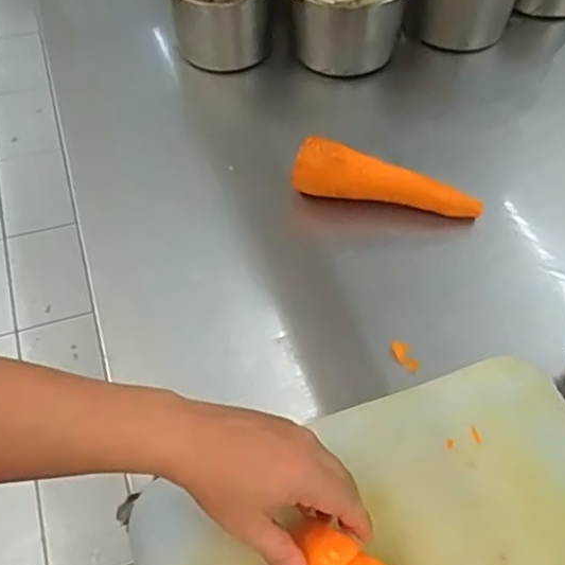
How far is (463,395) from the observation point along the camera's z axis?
50.2 centimetres

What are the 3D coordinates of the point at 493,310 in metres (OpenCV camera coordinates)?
(0.193, 0.025, 0.579)

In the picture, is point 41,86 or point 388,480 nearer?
point 388,480

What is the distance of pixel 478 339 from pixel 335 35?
0.386 metres

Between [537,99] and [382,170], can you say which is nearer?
[382,170]

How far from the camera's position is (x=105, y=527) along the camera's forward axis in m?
1.273

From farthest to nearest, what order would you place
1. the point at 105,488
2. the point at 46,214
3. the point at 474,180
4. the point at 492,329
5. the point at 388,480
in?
the point at 46,214
the point at 105,488
the point at 474,180
the point at 492,329
the point at 388,480

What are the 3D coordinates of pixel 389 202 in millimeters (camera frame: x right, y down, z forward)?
(109, -81, 645)

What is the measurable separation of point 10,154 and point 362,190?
146.0 centimetres

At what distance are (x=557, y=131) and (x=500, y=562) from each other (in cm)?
49.8

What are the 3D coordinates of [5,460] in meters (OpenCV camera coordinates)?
(-0.155, 0.100, 0.366)

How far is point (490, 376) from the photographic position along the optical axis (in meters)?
0.510

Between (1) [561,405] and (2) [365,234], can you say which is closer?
(1) [561,405]

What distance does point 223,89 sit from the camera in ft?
2.542

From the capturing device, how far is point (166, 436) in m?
0.377

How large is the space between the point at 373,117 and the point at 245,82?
16.3 cm

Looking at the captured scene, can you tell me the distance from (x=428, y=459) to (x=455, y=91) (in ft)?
1.586

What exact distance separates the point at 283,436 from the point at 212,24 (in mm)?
514

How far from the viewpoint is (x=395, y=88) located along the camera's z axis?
2.586 feet

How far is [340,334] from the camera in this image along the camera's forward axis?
0.567m

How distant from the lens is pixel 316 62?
757mm

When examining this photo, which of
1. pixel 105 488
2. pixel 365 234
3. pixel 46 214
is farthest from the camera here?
pixel 46 214

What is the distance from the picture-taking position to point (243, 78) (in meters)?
0.783
